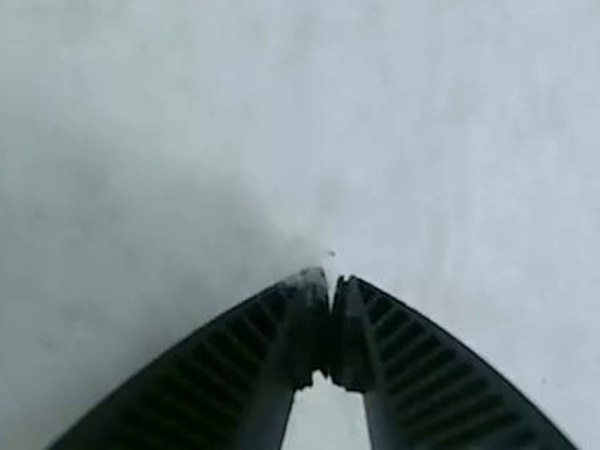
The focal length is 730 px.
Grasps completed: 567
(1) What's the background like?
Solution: A plain, pale whitish-grey surface
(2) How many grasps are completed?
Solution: 567 grasps
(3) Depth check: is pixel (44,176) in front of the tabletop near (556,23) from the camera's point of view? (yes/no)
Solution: Yes.
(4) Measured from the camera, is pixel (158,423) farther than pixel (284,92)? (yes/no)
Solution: No.
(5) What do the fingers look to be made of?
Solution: Dark plastic or rubber
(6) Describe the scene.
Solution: Two dark, ribbed gripper fingers reach in from the bottom of the view, with their tips nearly touching. Behind them is a plain, pale whitish-grey surface with a soft shadow on the left. No clear objects are lying on it, only a few tiny dark specks.
